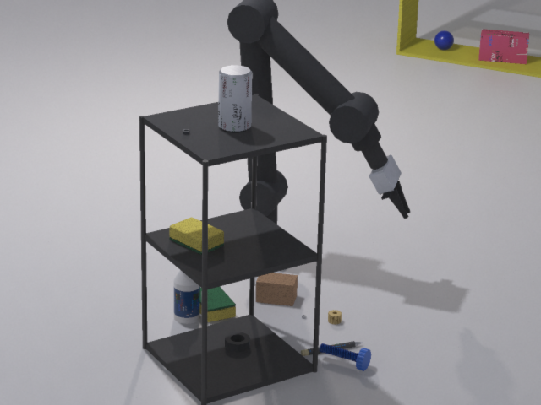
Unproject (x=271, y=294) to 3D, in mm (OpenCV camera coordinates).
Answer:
(3, 214, 3503)

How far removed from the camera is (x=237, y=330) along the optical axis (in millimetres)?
3371

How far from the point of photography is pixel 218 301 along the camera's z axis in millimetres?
3447

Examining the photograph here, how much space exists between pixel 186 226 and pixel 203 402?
1.201 feet

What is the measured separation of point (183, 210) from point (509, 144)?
105.9 centimetres

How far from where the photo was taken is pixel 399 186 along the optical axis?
138.88 inches

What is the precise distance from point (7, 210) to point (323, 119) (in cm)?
109.9

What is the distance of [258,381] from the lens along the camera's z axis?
10.413 ft

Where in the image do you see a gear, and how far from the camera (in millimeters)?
(334, 316), 3423 millimeters

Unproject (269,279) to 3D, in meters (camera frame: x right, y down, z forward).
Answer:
(-0.003, 0.179, 3.506)

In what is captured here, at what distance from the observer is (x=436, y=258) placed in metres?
3.75

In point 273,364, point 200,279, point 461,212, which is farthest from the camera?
point 461,212

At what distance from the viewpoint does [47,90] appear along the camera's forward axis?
187.44 inches

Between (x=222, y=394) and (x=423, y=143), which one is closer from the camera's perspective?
(x=222, y=394)

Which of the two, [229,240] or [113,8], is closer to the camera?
[229,240]

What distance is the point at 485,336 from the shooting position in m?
3.40

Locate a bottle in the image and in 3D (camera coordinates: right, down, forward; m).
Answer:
(186,299), at (-0.189, 0.219, 3.394)

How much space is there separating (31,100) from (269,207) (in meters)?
1.34

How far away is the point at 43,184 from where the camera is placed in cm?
410.4
